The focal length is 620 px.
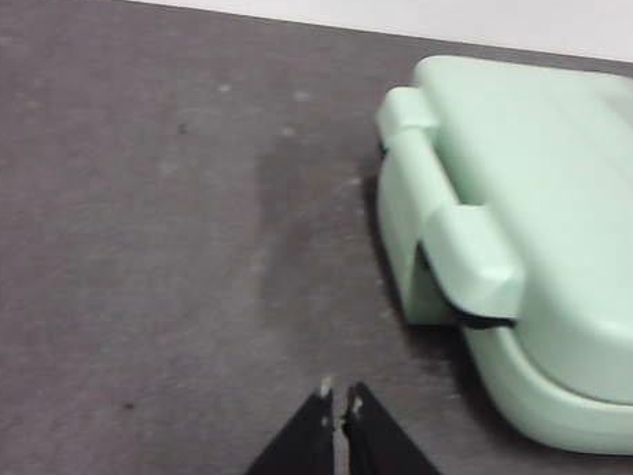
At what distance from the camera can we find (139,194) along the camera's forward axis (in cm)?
37.3

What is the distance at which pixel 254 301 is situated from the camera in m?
0.312

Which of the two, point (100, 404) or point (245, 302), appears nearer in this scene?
point (100, 404)

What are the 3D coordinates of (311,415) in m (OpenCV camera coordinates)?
(-0.001, 0.030, 0.105)

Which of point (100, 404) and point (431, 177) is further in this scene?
point (431, 177)

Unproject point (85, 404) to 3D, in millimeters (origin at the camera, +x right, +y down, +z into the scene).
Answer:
(-91, 66, 250)

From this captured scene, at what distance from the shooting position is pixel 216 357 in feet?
0.914

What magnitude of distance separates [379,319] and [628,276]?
0.412 ft

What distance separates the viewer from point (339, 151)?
455 millimetres

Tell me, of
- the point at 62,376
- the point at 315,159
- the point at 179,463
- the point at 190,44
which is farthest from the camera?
the point at 190,44

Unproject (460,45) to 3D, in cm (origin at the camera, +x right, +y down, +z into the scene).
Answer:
(16.3, -21.6, 70.7)

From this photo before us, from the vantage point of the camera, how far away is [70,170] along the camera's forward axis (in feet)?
1.258

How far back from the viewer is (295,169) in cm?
42.5

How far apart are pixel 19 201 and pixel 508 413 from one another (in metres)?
0.277

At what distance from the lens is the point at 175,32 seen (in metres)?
0.602

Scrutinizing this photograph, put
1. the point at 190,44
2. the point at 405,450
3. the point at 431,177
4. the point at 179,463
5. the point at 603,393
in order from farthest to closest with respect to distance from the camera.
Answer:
the point at 190,44 > the point at 431,177 > the point at 179,463 > the point at 603,393 > the point at 405,450

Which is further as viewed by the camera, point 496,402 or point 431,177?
point 431,177

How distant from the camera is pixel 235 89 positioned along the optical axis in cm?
51.4

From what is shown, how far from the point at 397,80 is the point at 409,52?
3.55 inches

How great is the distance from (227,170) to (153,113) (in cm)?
9.1

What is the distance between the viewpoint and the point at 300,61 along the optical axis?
0.589 metres

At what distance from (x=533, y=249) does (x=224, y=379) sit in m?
0.139

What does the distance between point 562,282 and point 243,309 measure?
153 mm
